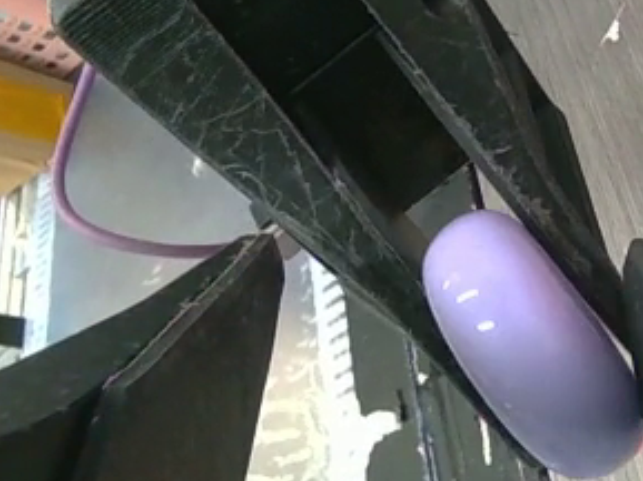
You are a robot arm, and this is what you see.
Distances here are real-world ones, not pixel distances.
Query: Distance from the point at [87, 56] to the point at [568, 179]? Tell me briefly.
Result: 4.1 in
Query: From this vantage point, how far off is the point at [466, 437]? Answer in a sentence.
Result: It's roughly 16.5 in from the lens.
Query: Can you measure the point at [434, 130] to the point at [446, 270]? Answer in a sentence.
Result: I'd say 2.6 in.
